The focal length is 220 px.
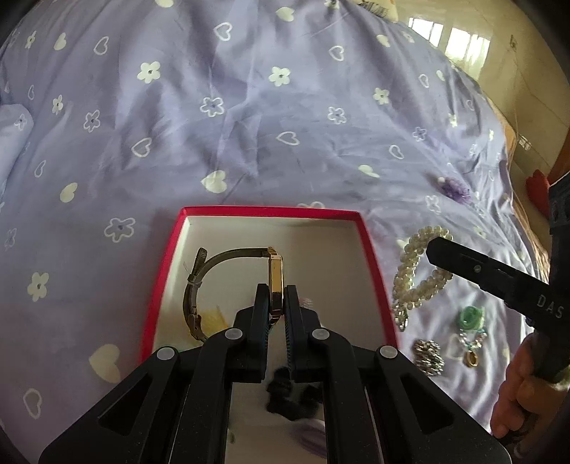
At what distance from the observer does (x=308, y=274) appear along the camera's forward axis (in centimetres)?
22.6

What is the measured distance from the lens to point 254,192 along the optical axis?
0.29 m

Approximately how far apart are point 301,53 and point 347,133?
7.54 inches

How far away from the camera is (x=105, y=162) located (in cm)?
25.6

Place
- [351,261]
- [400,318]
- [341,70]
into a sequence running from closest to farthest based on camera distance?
[400,318], [351,261], [341,70]

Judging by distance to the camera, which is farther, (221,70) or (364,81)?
(364,81)

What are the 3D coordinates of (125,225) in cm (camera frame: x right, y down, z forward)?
(-19.0, -0.9, 21.5)

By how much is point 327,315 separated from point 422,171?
399mm

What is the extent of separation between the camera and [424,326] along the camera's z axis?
0.653ft

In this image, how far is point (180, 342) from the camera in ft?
0.53

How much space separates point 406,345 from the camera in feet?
0.60

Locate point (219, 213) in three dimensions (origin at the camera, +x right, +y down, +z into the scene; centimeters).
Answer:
(-7.6, -2.1, 24.9)

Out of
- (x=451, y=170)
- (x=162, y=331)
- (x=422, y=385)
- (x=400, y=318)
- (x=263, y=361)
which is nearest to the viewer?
(x=422, y=385)

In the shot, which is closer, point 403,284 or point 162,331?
point 403,284

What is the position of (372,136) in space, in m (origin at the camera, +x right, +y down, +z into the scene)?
(0.187, -0.203, 0.417)

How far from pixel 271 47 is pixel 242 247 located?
36.6 centimetres

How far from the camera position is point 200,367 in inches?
2.30

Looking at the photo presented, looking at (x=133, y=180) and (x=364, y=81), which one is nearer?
(x=133, y=180)

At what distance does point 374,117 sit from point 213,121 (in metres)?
0.35

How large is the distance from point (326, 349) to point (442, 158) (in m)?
0.65

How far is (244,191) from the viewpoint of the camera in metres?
0.29

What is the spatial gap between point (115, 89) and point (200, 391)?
444mm

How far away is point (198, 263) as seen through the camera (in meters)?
0.13
